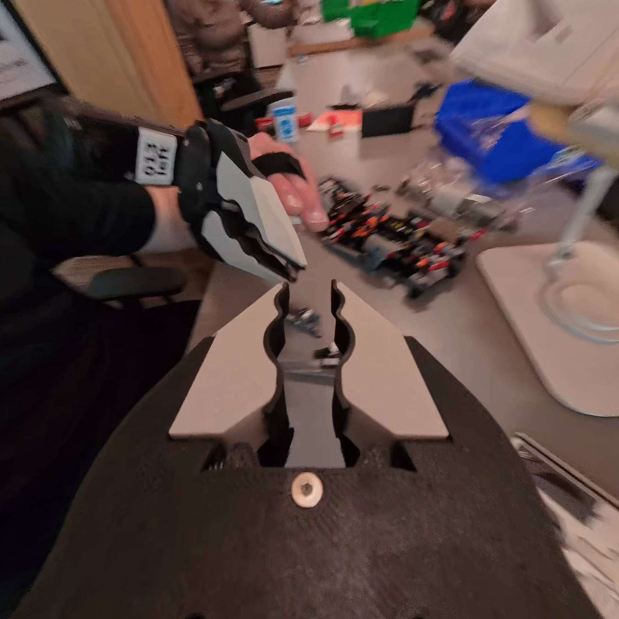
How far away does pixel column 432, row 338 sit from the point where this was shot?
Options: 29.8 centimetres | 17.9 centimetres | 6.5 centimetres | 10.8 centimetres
29.8 centimetres
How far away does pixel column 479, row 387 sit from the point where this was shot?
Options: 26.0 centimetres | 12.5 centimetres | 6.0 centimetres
26.0 centimetres
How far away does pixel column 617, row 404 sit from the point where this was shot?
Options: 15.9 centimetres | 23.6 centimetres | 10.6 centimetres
23.6 centimetres
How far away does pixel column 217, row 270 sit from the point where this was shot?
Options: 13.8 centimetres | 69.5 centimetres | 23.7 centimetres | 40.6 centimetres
40.6 centimetres
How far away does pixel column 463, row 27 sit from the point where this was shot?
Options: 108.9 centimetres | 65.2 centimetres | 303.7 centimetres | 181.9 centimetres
303.7 centimetres
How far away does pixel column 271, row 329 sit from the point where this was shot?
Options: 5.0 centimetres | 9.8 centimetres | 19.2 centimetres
9.8 centimetres
